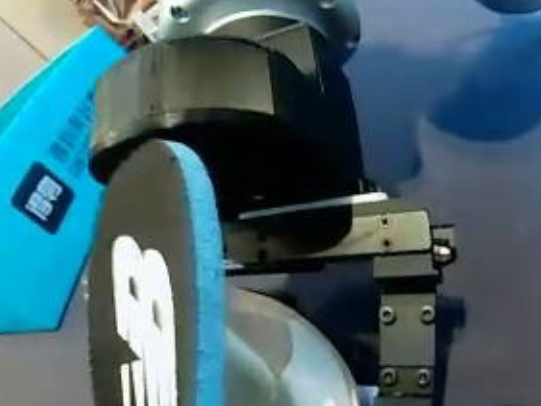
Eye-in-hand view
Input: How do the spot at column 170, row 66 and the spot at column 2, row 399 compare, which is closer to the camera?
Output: The spot at column 170, row 66 is closer to the camera.
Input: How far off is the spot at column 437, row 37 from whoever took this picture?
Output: Depth: 34.1 cm.
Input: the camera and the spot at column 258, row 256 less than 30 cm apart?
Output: Yes.
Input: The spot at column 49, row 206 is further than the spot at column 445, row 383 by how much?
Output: Something like 18.0 cm.
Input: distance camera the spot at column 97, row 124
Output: Close to 10.5 cm.
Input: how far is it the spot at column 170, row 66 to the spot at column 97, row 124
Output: Somewhere around 2.7 cm.
